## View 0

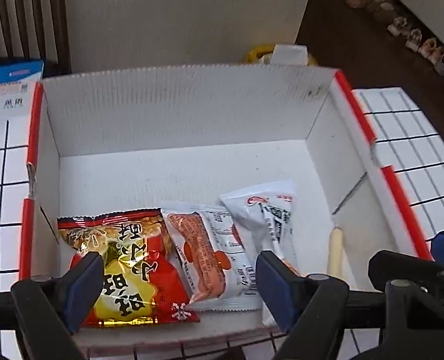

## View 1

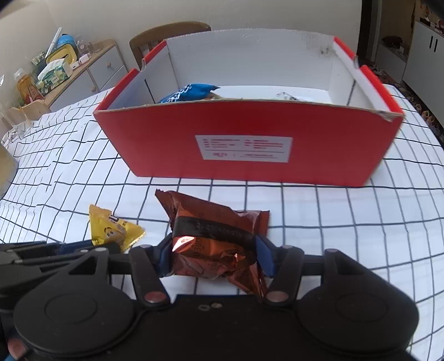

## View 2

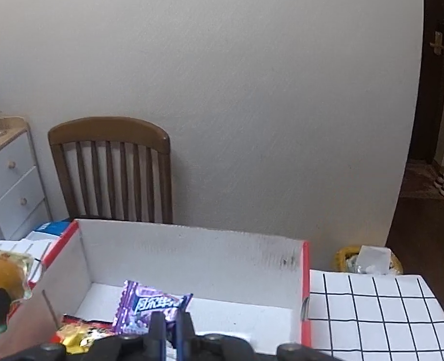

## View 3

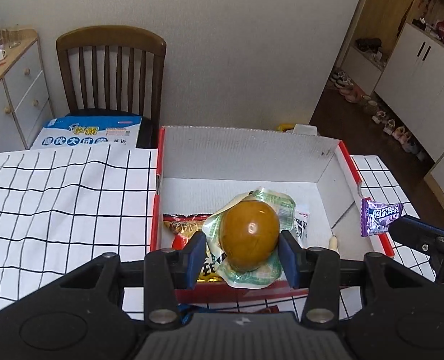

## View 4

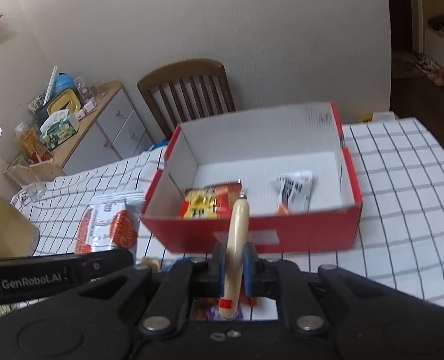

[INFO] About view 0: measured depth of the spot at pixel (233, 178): 38 cm.
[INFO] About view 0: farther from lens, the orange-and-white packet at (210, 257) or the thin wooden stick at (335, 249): The thin wooden stick.
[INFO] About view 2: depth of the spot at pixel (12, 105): 107 cm.
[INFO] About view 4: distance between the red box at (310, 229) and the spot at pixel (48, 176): 82 cm.
